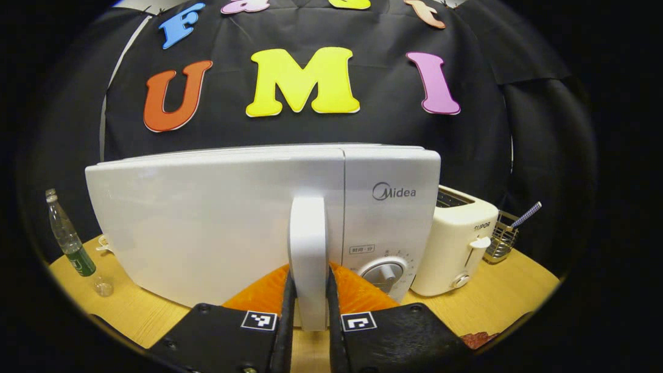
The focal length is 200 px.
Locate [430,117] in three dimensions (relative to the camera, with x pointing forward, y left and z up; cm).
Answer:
(51.8, -31.6, 24.0)

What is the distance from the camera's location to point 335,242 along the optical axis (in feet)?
0.420

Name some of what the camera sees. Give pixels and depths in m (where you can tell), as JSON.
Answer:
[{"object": "cream toaster", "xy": [458, 242], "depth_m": 0.186}, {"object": "white microwave", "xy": [203, 224], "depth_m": 0.114}, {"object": "control panel", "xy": [391, 224], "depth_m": 0.128}, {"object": "wooden table", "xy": [495, 303]}, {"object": "wire basket", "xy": [501, 239]}, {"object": "plastic bottle", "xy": [69, 239]}]

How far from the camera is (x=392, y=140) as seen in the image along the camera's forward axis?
1.728 feet

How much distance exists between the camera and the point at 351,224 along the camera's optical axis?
0.125 meters

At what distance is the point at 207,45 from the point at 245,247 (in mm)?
800

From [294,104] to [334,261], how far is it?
0.508 m

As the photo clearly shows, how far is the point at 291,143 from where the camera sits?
1.714ft

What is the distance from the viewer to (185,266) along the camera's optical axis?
0.124 m

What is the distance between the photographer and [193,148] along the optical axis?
473 mm

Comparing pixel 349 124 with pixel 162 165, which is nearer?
pixel 162 165

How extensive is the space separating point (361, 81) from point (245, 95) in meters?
0.357

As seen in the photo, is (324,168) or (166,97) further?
(166,97)

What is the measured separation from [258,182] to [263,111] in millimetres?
480

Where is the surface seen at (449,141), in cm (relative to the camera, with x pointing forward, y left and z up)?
(53.9, -39.0, 16.0)

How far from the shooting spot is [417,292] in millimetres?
234

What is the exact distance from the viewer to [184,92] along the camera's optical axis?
17.08 inches

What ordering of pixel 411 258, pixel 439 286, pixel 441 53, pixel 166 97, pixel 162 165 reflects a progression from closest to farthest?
pixel 162 165
pixel 411 258
pixel 439 286
pixel 166 97
pixel 441 53
